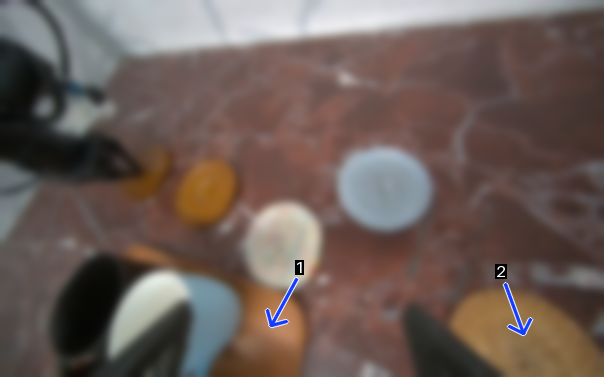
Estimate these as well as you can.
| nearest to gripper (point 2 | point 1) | point 1 |
